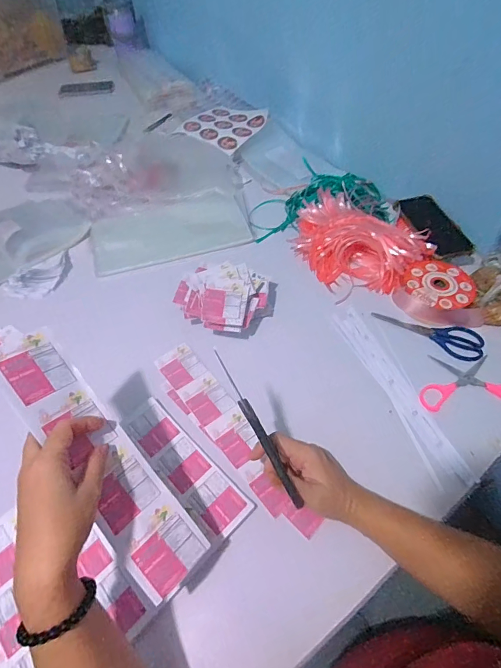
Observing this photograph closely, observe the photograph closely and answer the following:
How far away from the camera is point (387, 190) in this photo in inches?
32.60

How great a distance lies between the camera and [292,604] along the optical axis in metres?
0.416

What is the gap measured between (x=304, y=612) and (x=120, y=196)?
2.695 feet

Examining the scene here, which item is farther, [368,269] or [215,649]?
[368,269]

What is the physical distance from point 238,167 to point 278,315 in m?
0.471

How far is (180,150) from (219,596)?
0.846 m

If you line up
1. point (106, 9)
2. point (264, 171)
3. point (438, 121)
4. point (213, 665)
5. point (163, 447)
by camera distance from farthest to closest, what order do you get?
point (106, 9) → point (264, 171) → point (438, 121) → point (163, 447) → point (213, 665)

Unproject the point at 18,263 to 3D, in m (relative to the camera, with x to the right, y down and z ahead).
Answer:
(-0.436, -0.132, 0.720)

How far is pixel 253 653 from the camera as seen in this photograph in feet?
1.287

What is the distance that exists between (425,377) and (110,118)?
41.02 inches

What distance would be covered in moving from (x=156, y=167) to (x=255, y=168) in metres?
0.237

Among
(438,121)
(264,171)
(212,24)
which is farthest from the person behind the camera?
(212,24)

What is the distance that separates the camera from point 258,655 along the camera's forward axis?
39.1 centimetres

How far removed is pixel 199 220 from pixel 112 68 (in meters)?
0.961

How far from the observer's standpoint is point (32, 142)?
890 mm

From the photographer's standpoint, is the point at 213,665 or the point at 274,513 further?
the point at 274,513

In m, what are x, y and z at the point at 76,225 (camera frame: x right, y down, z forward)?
(-0.355, -0.220, 0.781)

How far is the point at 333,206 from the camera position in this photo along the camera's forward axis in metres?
0.778

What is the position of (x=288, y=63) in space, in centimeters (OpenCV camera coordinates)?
(9.3, -67.2, 95.1)

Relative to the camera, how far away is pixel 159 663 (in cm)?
38.1

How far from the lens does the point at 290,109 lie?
0.987 metres

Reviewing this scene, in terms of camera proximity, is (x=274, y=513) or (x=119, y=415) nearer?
(x=274, y=513)

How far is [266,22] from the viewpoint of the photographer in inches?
37.52
